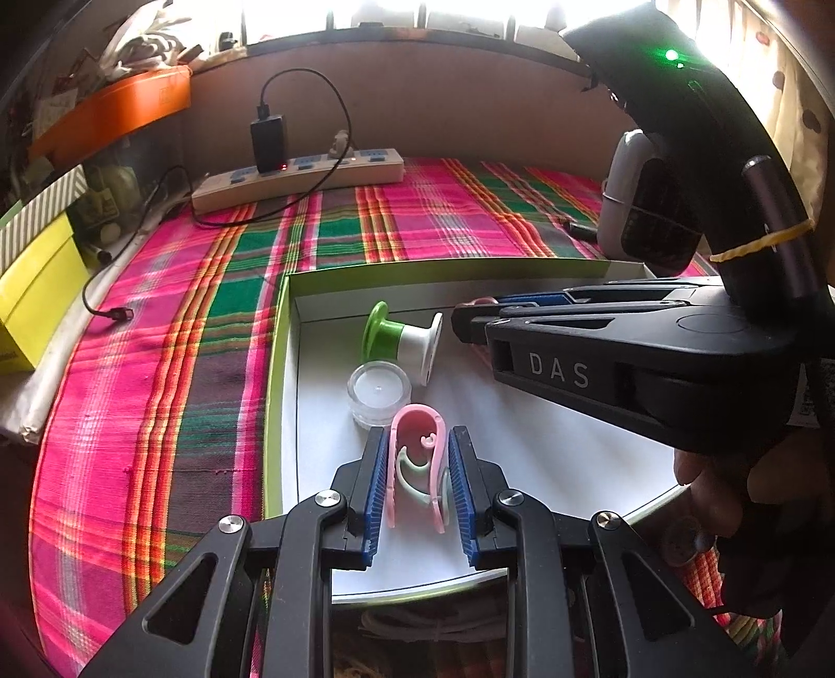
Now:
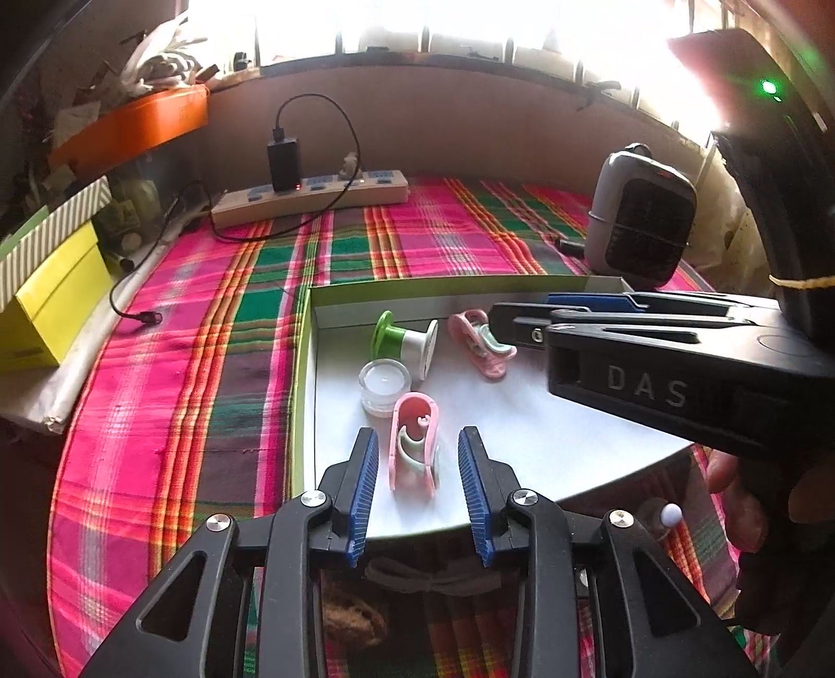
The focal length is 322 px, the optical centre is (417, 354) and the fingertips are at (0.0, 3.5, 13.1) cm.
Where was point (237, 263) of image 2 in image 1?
[215, 250]
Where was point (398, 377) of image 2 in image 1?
[395, 385]
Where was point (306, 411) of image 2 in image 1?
[283, 424]
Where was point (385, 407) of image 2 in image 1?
[380, 422]
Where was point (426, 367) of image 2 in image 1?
[429, 371]
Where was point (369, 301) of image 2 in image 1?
[359, 288]
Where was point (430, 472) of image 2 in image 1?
[438, 507]
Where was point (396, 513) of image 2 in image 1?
[397, 555]
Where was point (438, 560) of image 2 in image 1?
[447, 608]
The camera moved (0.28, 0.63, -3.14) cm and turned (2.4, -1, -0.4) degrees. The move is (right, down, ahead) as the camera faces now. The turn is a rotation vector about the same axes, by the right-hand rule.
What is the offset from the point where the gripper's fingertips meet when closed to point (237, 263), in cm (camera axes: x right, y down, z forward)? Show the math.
In image 1: (215, 250)
Lens distortion: too large to triangulate
Depth ≈ 27.2 cm
Right of the camera ≈ -17.7 cm
Down from the camera ≈ -8.9 cm
From the fingertips = (right, down, depth) − fingertips = (-17.7, -8.9, 27.2) − (0.0, 3.5, 13.1) = (-17.7, -12.4, 14.1) cm
Between the fingers? no
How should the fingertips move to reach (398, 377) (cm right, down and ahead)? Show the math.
In image 1: (395, 385)
Lens distortion: small
Corrected for the turn = (395, 385) rotated by (-2.4, 1, 0.4) degrees = (400, 399)
Disparity in y = 399 − 377 = 22 px
Pixels from centre = 399 − 354 = 45 px
Depth = (focal length × move down − pixels from centre × move ahead) / disparity = (322 × 0.63 − 45 × (-3.14)) / 22 = (202.86 − (-141.3)) / 22 = 344.16 / 22 = 15.6 cm
Right of the camera = (x − centre x) × depth / focal length = (398 − 417) × 15.6 / 322 = -0.9 cm
Down from the camera = (y − centre y) × depth / focal length = (377 − 354) × 15.6 / 322 = 1.1 cm
From the fingertips = (right, down, depth) − fingertips = (-0.9, 1.1, 15.6) − (0.0, 3.5, 13.1) = (-0.9, -2.4, 2.5) cm
Between the fingers? no
